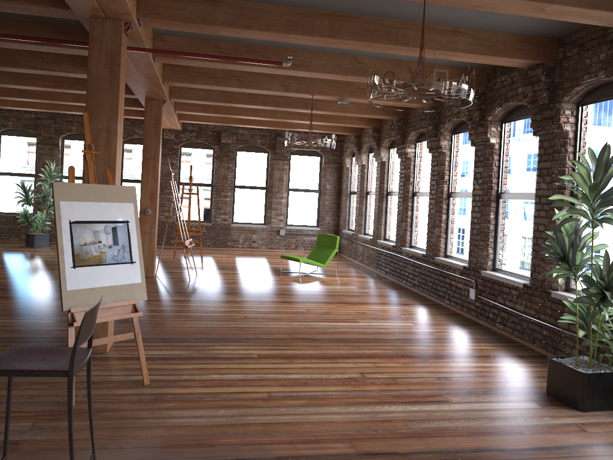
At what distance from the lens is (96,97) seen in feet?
15.9

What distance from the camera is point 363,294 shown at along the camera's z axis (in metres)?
8.68

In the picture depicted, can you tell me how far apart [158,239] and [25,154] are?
13.0ft

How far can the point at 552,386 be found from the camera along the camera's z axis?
4.41 meters

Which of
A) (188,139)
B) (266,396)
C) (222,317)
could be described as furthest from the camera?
(188,139)

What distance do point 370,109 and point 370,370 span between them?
606 cm

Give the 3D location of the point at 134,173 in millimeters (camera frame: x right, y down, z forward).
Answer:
(-4531, -844, 13962)

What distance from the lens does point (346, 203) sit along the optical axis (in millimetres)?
14333

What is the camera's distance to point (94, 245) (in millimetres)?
4075

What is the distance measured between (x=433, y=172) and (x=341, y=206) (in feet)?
19.7

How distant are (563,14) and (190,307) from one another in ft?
17.7

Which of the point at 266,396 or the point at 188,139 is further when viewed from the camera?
the point at 188,139

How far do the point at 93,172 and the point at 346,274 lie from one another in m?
7.33

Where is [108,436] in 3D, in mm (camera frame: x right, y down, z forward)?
(-1237, 1438, 3305)

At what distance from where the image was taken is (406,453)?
3.29 metres

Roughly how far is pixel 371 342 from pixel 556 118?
3.12 meters

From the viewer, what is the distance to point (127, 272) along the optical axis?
13.9 feet

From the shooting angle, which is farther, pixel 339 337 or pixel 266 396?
pixel 339 337

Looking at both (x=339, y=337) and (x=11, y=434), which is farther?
(x=339, y=337)

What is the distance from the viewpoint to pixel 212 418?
3647 mm

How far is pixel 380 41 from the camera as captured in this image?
17.5 ft

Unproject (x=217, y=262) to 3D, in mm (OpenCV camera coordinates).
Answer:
(-1958, 1245, 11678)

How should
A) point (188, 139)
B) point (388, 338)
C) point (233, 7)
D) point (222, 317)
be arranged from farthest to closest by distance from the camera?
point (188, 139) > point (222, 317) > point (388, 338) > point (233, 7)
